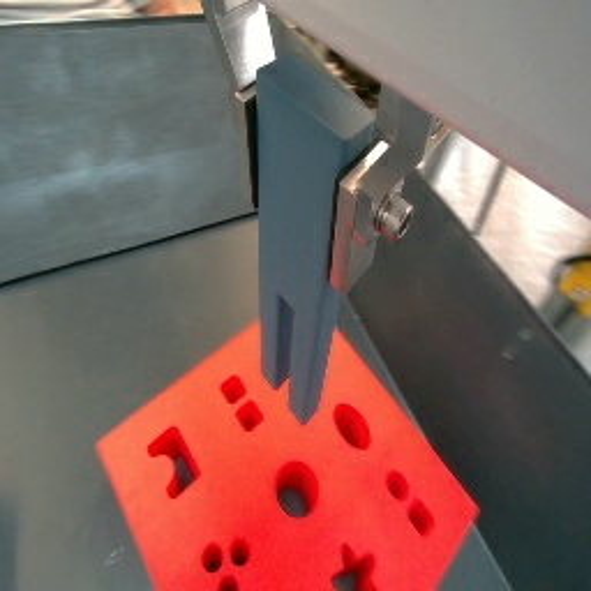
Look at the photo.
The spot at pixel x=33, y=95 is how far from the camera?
16.2 inches
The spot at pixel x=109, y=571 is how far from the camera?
11.5 inches
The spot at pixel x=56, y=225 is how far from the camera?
16.7 inches
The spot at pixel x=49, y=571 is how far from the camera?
11.2 inches
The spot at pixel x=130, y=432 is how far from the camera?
11.7 inches
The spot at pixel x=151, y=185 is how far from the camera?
18.3 inches
